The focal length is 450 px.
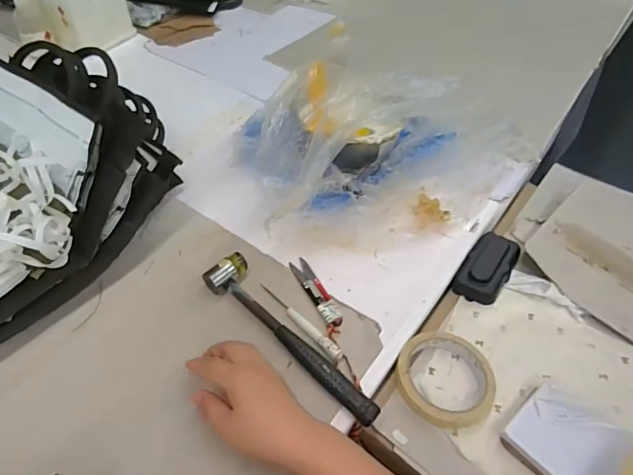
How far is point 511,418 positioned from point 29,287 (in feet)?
1.726

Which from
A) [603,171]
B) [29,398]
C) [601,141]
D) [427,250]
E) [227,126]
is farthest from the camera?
[601,141]

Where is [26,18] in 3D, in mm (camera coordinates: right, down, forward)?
(-583, -440, 838)

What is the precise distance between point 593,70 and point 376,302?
28.62 inches

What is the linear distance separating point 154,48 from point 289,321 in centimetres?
69.7

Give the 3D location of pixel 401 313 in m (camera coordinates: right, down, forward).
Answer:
(0.094, 0.085, 0.517)

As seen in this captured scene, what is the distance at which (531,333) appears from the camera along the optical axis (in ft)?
1.759

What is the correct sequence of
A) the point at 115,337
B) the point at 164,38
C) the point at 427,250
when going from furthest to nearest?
the point at 164,38
the point at 427,250
the point at 115,337

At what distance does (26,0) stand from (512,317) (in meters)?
1.027

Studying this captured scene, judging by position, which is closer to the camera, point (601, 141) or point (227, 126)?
point (227, 126)

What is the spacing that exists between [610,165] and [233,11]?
1.644m

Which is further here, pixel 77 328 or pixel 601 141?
pixel 601 141

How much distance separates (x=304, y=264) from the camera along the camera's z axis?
56.1cm

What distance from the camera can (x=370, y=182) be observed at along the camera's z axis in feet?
1.995

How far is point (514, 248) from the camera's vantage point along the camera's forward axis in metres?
0.589

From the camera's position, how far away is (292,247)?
0.571 m

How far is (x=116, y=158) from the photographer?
19.20 inches

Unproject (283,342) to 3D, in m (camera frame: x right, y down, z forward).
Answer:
(-0.037, 0.112, 0.478)

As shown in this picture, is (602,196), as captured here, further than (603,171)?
No

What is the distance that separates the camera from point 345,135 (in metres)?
0.481

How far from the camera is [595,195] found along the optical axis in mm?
655

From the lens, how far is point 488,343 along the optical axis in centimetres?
52.4

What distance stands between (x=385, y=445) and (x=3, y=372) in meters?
0.399
